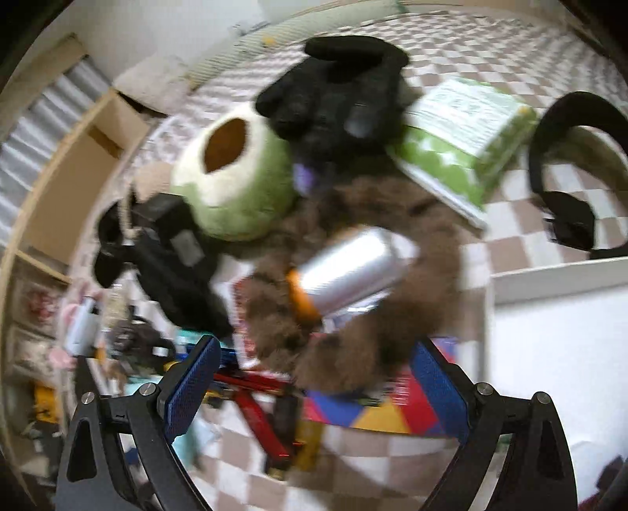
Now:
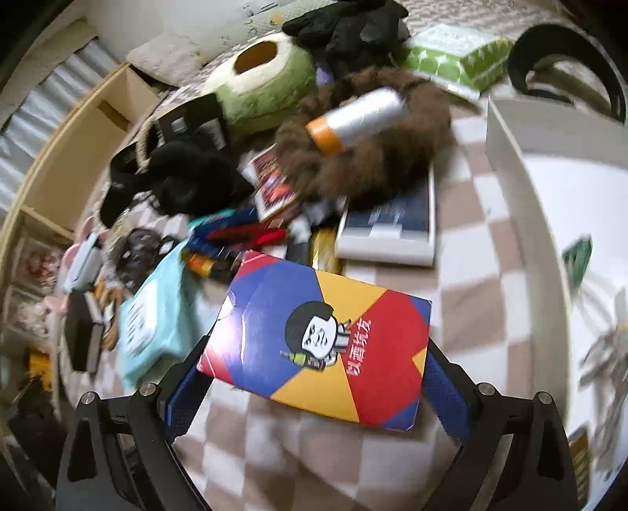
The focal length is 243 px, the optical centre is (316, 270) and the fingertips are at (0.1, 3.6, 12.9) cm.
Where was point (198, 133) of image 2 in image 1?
[170, 246]
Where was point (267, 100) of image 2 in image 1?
[238, 219]
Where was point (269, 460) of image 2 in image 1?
out of view
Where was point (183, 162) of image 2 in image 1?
[158, 274]
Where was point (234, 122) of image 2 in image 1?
[207, 233]
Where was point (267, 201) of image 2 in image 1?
[246, 348]
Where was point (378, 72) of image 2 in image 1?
[372, 189]
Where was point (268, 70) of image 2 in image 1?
[238, 176]
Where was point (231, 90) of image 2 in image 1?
[200, 196]
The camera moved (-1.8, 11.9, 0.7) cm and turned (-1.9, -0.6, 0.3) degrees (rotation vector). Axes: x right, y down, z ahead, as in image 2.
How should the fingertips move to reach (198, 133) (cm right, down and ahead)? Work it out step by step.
Same point in image 1: (170, 246)
Lens distortion: too large to triangulate
Estimated depth ~ 19.2 cm
Right of the camera ~ -11.8 cm
Down from the camera ~ -13.7 cm
From the fingertips = (right, down, depth) - fingertips = (-11.8, -13.7, 19.2) - (0.1, 3.6, 12.9) = (-11.9, -17.3, 6.3) cm
Is that point where the fingertips would close? no
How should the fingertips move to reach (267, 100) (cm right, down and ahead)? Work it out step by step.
Same point in image 1: (238, 219)
Lens distortion: too large to triangulate
Estimated depth ~ 20.1 cm
Right of the camera ~ -5.0 cm
Down from the camera ~ -17.5 cm
From the fingertips = (right, down, depth) - fingertips = (-5.0, -17.5, 20.1) - (0.1, 3.6, 12.9) = (-5.1, -21.1, 7.2) cm
Is that point where the fingertips would close? no
